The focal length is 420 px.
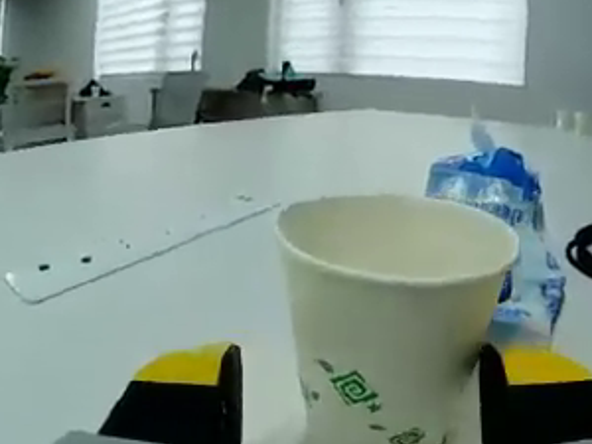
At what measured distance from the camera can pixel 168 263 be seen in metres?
0.297

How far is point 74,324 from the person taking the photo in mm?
212

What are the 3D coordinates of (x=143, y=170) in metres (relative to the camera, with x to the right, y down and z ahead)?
(-0.222, -0.066, 0.573)

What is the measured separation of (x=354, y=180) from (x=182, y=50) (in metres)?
2.989

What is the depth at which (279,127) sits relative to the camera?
1.060 metres

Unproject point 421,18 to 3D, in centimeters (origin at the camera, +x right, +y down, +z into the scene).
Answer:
(69.8, -115.9, 211.4)

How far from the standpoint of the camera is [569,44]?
67.36 inches

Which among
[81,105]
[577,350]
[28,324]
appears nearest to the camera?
[577,350]

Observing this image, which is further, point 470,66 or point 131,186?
point 470,66

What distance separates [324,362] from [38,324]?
0.189 m

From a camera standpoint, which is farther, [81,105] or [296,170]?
[81,105]

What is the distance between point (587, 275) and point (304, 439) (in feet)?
0.765

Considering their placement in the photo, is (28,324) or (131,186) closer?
(28,324)

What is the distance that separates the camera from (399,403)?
0.334 feet

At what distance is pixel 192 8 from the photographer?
9.571ft

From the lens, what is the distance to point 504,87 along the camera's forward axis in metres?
1.976

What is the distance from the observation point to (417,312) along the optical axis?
0.287ft

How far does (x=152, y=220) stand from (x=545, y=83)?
7.160 ft

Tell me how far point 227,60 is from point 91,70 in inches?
74.48

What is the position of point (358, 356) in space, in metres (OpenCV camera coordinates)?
(0.014, 0.033, 0.097)

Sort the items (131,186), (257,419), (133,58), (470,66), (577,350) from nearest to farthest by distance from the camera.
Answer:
(257,419), (577,350), (131,186), (470,66), (133,58)

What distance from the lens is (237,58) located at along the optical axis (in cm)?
278.2

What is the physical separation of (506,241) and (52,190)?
503 mm
